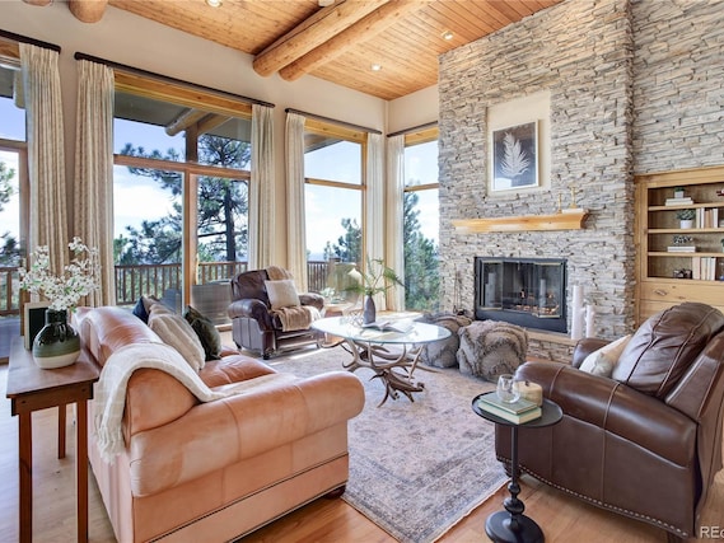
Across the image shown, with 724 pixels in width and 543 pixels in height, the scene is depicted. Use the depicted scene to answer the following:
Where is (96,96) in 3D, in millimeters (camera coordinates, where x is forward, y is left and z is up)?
(4580, 2886, 1911)

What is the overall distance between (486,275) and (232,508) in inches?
179

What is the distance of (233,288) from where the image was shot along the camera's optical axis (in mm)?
5043

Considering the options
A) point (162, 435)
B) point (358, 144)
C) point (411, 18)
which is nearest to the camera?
point (162, 435)

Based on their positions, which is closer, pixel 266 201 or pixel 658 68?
pixel 658 68

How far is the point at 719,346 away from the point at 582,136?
366 cm

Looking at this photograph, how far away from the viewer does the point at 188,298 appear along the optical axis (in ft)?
18.3

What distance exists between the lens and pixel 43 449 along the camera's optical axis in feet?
8.49

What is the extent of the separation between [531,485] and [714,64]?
4.32 metres

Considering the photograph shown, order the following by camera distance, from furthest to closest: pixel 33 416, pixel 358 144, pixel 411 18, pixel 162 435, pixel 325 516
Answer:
1. pixel 358 144
2. pixel 411 18
3. pixel 33 416
4. pixel 325 516
5. pixel 162 435

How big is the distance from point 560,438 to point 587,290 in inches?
123

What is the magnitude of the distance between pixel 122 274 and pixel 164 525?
423cm

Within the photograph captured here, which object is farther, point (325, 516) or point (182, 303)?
point (182, 303)

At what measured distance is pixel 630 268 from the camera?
4.34 m

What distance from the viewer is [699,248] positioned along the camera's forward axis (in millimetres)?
4329

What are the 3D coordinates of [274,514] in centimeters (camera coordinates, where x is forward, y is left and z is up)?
(179, 38, -105)

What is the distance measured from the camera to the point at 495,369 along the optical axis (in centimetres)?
369

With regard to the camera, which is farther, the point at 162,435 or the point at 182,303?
the point at 182,303

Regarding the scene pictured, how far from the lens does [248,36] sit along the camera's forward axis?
211 inches

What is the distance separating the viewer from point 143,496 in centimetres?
144

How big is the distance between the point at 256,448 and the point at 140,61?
5.08m

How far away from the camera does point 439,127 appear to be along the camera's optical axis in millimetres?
6077

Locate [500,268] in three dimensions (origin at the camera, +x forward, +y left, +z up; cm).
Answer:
(541, -185, 3)
